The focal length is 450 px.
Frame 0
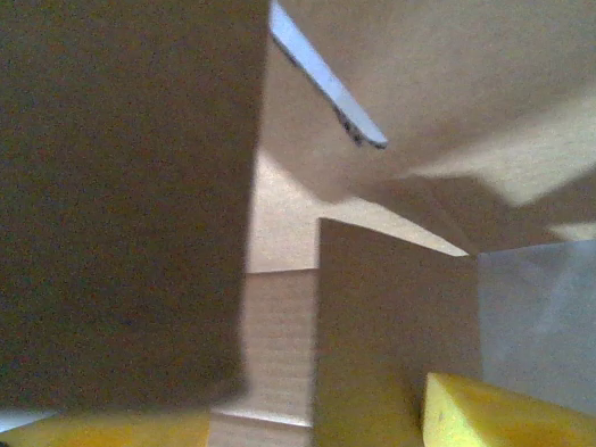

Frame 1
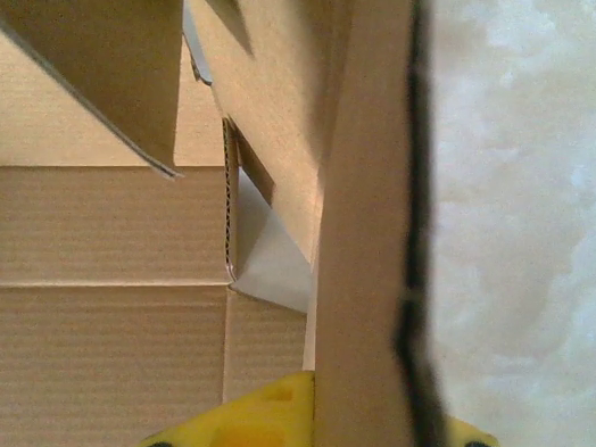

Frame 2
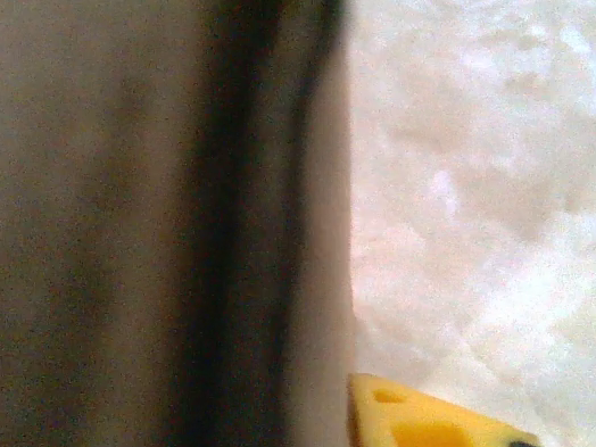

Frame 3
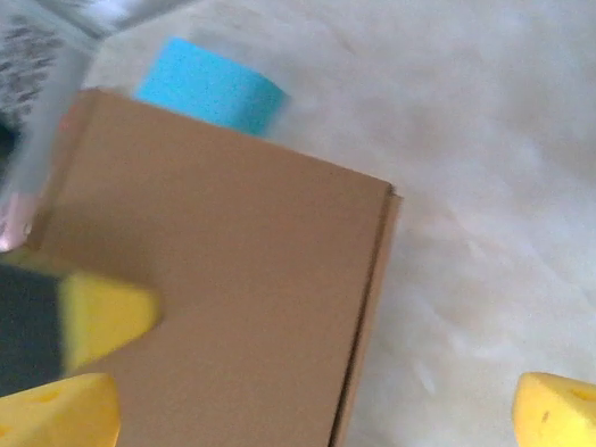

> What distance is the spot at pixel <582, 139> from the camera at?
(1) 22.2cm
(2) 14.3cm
1
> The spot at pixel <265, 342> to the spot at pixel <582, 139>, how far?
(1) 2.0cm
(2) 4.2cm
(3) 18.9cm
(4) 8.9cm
3
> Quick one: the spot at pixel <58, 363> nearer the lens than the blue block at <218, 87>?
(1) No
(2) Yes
2
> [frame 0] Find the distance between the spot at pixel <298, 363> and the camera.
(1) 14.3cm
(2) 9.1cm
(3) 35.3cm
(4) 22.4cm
1
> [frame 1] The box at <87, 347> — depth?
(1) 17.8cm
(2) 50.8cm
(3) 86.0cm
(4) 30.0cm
1
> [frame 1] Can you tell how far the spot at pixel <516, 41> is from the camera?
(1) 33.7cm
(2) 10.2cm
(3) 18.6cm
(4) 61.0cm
3
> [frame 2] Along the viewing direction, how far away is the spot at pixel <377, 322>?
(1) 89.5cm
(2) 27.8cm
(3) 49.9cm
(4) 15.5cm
4
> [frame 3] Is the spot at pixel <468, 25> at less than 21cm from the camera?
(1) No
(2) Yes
1
